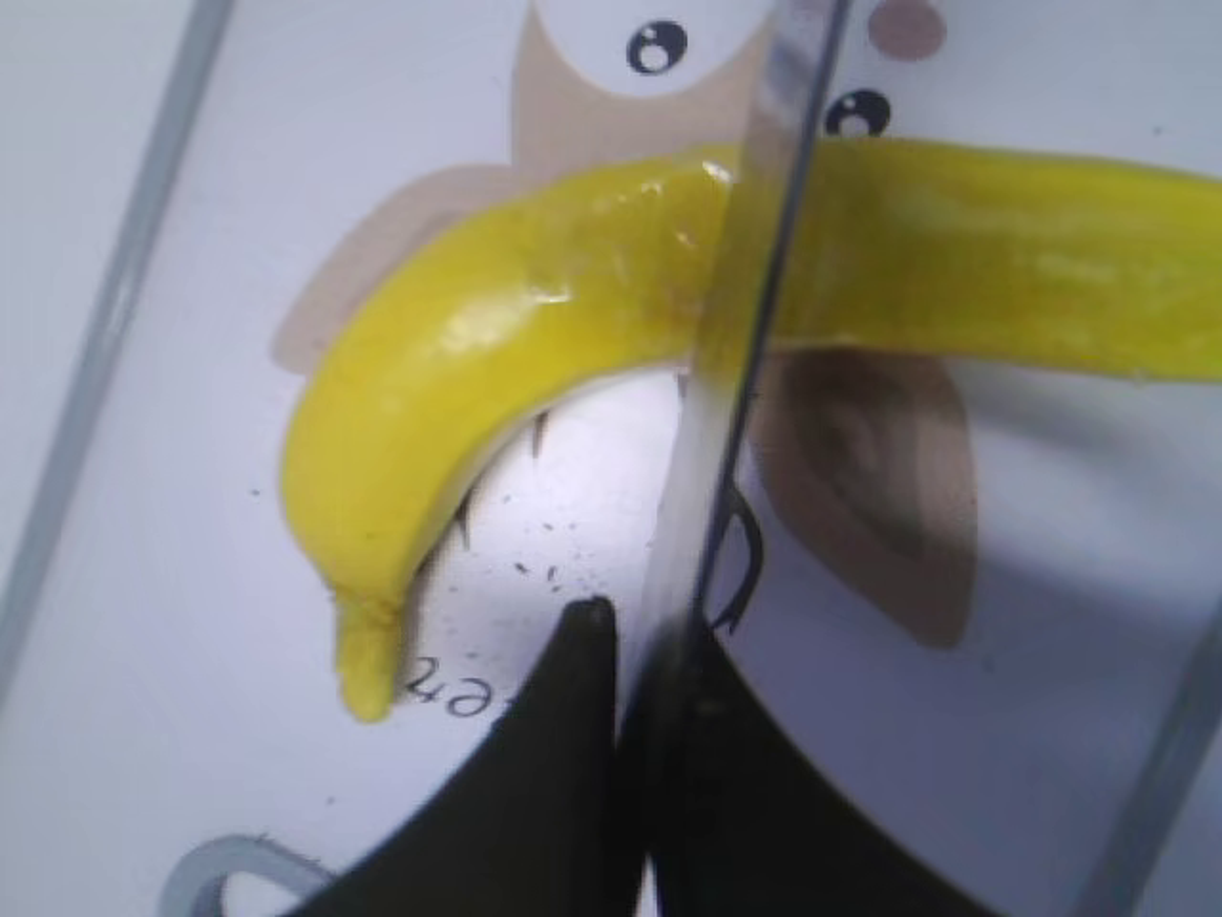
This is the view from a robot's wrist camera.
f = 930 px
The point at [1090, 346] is 0.025 m above the table.
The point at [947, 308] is 0.026 m above the table.
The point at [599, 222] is 0.025 m above the table.
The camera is 0.176 m above the table.
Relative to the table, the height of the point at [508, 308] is 0.031 m.
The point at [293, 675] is 0.000 m above the table.
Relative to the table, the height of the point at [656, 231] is 0.026 m.
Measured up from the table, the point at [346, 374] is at 0.031 m.
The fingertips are 0.061 m off the table.
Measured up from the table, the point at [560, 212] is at 0.023 m.
